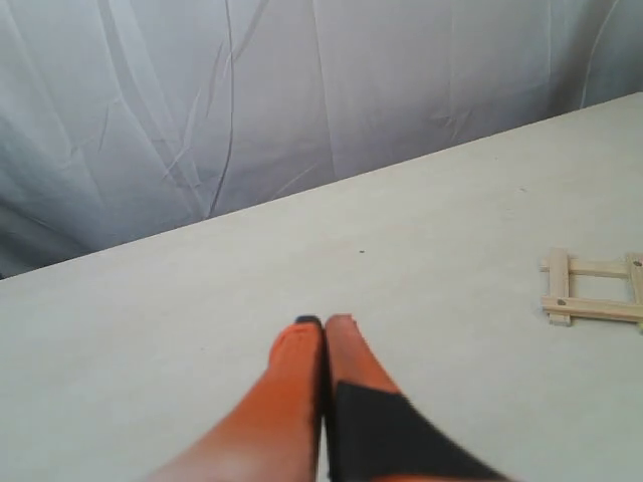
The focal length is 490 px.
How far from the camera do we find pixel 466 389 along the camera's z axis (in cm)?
42.5

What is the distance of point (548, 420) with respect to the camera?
392 millimetres

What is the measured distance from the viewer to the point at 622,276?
522mm

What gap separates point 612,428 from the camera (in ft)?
1.245

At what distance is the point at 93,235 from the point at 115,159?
156 mm

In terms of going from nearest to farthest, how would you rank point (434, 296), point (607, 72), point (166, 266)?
point (434, 296)
point (166, 266)
point (607, 72)

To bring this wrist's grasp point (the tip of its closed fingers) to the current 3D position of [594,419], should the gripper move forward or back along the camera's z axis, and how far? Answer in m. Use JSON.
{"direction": "forward", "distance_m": 0.268}

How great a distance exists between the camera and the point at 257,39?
75.8 cm

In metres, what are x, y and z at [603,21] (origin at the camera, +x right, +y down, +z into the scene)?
(0.550, -0.382, 0.968)

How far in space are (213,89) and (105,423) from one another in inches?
20.06

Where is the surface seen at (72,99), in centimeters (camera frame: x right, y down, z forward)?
(-35.7, -17.2, 72.3)

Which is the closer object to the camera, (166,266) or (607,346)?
(607,346)

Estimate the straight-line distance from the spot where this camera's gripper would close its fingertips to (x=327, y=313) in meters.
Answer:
0.412

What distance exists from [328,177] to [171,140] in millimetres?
291

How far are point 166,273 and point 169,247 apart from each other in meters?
0.063

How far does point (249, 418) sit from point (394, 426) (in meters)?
0.021

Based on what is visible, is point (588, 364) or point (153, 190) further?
point (153, 190)

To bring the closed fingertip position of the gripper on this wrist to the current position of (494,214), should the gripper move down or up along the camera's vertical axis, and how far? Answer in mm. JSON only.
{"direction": "up", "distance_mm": 37}

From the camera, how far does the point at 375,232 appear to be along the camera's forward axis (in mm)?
650

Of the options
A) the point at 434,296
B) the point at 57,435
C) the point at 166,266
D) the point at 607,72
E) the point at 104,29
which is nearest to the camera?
the point at 57,435

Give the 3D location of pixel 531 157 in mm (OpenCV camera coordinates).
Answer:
(337, -98, 790)

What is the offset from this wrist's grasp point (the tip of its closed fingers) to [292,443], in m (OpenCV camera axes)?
(-0.005, -0.002, -0.053)

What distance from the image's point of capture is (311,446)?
0.069 m

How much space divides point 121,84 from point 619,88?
3.290 ft

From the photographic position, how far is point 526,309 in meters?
0.498

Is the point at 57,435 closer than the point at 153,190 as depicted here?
Yes

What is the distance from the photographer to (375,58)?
83.9 cm
